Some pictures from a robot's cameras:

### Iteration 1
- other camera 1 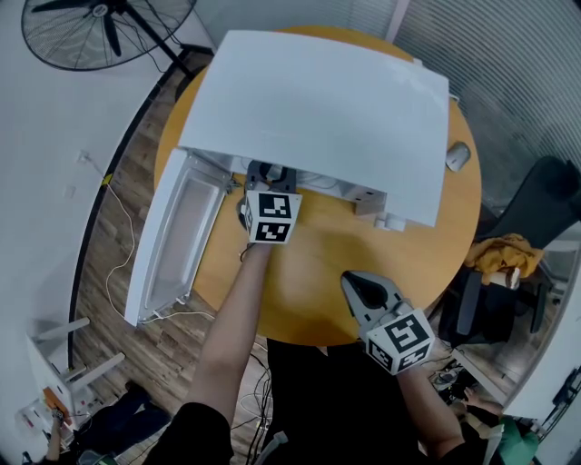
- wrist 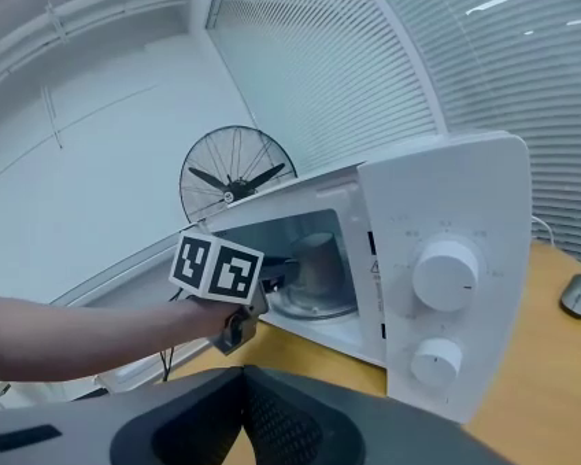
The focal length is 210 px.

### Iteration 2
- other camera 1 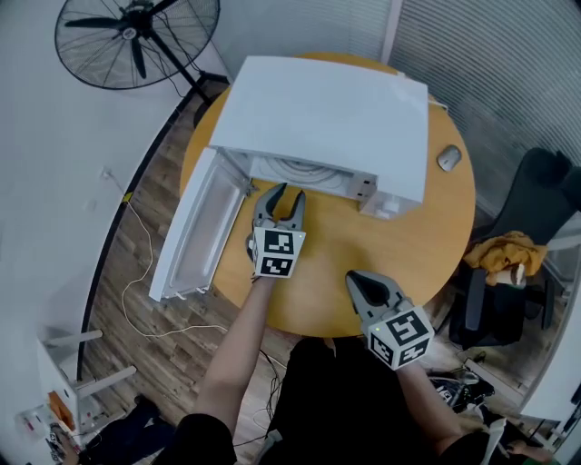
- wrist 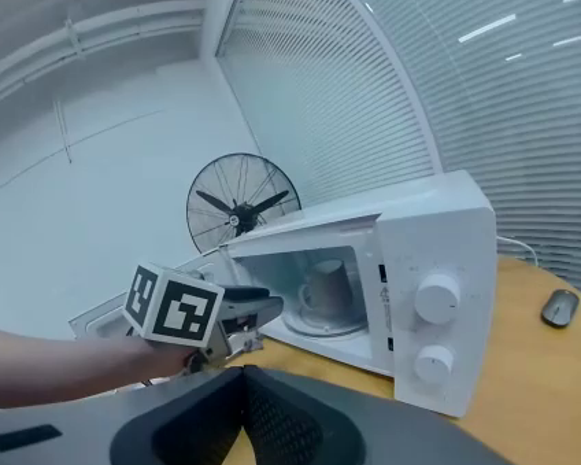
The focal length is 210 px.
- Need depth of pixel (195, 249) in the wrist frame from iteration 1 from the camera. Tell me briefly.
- It's about 20.5 cm away.
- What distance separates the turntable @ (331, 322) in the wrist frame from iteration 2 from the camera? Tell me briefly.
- Approximately 39.1 cm.
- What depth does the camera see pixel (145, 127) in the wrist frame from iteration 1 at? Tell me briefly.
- 125.0 cm from the camera.
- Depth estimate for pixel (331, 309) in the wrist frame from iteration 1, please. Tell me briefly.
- Roughly 32.7 cm from the viewpoint.
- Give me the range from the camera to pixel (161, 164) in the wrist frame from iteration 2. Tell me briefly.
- It's 136.9 cm away.
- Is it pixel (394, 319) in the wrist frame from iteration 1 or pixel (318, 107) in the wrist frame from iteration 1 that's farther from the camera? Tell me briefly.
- Pixel (318, 107) in the wrist frame from iteration 1 is further away.
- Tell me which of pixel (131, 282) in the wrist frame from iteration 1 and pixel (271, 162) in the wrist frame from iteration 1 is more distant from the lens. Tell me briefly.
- It would be pixel (271, 162) in the wrist frame from iteration 1.
